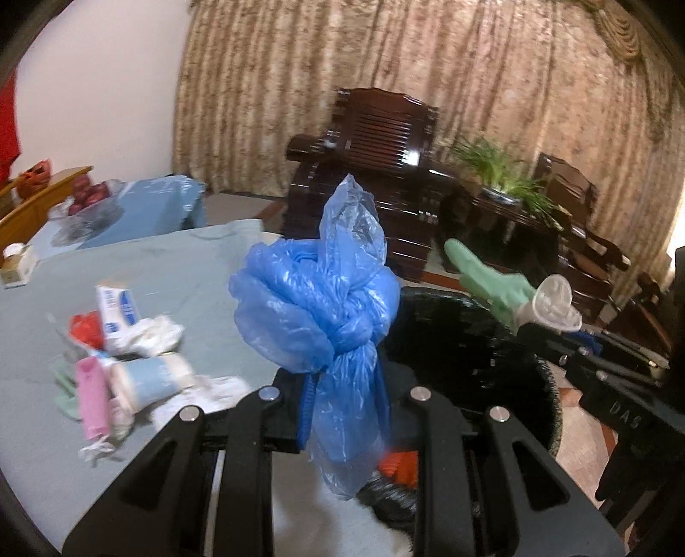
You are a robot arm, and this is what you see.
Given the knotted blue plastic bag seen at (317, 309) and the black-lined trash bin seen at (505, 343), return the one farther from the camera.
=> the black-lined trash bin
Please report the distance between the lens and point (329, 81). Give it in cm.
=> ~152.6 cm
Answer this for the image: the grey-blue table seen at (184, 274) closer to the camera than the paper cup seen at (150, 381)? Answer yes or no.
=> no
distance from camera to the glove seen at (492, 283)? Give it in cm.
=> ~17.2 cm
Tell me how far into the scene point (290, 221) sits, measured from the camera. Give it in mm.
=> ~1335 mm
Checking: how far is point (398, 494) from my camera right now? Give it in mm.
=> ~157 mm
